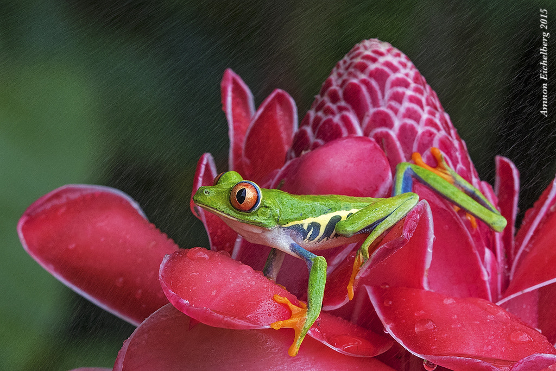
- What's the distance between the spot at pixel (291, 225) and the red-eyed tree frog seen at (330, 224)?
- 1.0 cm
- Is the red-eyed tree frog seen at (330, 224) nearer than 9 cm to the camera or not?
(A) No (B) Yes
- (A) No
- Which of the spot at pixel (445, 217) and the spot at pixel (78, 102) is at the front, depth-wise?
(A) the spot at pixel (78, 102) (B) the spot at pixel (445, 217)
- (B) the spot at pixel (445, 217)
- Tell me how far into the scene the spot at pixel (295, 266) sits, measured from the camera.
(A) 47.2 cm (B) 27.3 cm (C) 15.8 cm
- (C) 15.8 cm
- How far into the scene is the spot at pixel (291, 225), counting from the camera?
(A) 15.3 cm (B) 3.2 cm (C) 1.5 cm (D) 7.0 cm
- (A) 15.3 cm
